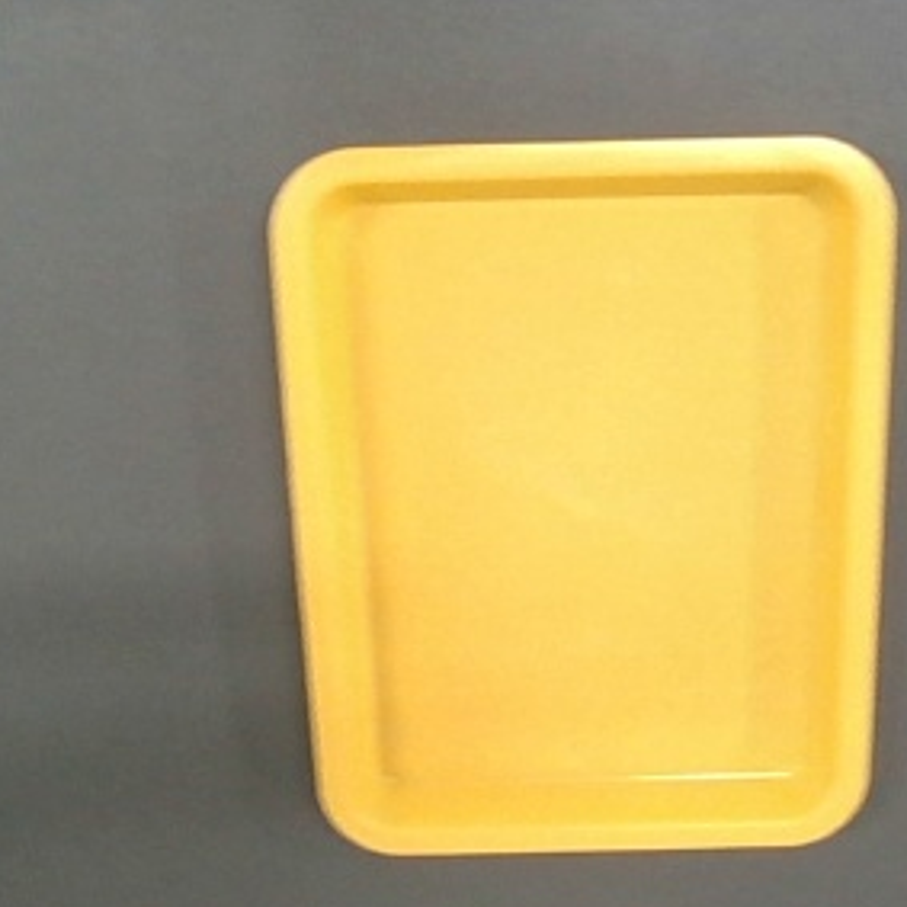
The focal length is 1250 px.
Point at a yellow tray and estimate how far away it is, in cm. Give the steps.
Position in the image: (584, 373)
Edges: (579, 146), (597, 848)
Apparent span = √((597 - 579)² + (848 - 146)²) = 702 px
Real span ≈ 33.1 cm
Distance from the camera = focal length · real span / apparent span = 1250 · 33.1 / 702 = 58.9 cm
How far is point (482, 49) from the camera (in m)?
0.537
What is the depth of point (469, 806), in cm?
62.4
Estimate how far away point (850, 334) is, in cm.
54.6
